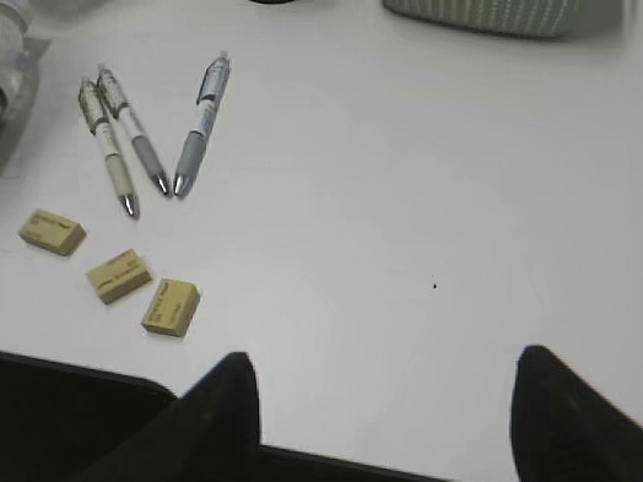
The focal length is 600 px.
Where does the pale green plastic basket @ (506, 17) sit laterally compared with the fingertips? Right by 98mm.
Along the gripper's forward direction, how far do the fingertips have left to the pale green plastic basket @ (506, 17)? About 406mm.
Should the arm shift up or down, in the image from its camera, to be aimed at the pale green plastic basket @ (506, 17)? Up.
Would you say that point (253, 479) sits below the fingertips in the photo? Yes.
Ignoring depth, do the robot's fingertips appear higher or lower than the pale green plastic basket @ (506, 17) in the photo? Lower.
